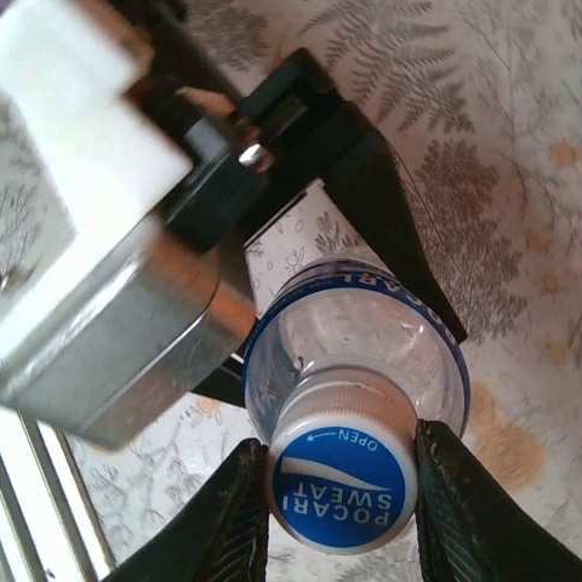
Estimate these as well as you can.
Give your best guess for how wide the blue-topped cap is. 1.0 inches
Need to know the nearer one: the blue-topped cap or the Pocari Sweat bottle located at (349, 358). the blue-topped cap
